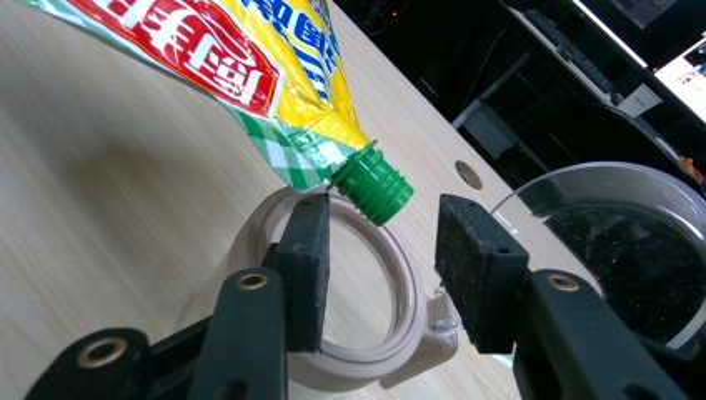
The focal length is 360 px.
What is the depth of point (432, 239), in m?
0.347
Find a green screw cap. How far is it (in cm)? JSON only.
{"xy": [373, 184], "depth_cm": 10.4}
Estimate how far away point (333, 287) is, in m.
0.247
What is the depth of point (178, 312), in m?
0.183
